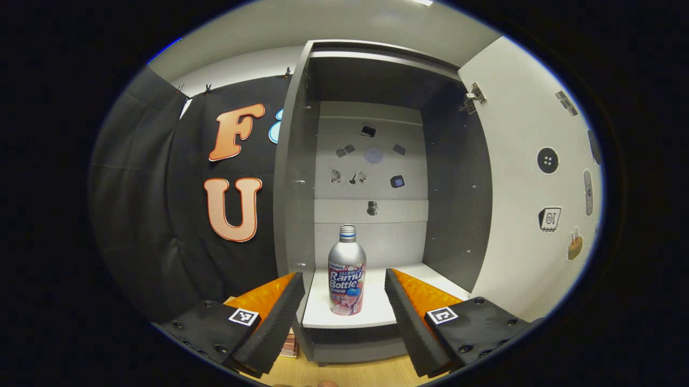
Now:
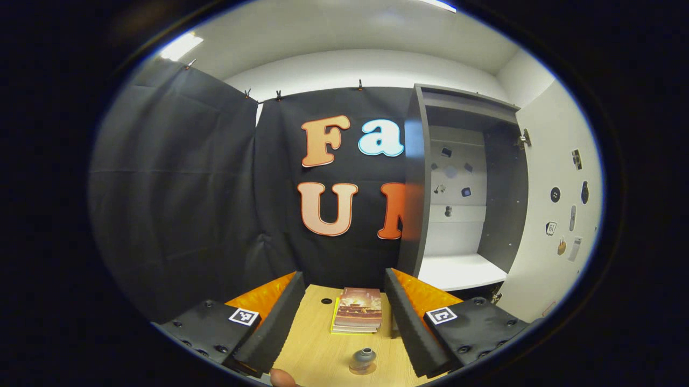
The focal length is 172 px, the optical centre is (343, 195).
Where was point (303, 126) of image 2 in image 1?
[219, 117]
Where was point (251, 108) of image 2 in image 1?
[179, 103]
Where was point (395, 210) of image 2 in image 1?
hidden
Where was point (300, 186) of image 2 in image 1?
[206, 183]
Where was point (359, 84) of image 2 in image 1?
[287, 71]
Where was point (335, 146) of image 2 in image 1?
[243, 136]
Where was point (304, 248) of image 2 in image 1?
[218, 256]
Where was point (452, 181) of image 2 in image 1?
[376, 168]
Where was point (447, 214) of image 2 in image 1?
[370, 211]
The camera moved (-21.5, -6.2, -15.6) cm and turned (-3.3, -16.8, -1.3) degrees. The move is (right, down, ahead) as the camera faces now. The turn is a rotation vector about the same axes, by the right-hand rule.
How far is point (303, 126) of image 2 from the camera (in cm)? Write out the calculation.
Match in image 1: (219, 117)
Lens distortion: too large to triangulate
Estimated depth ≈ 100.1 cm
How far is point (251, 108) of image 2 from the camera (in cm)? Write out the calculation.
Match in image 1: (179, 103)
Lens distortion: too large to triangulate
Estimated depth ≈ 96.7 cm
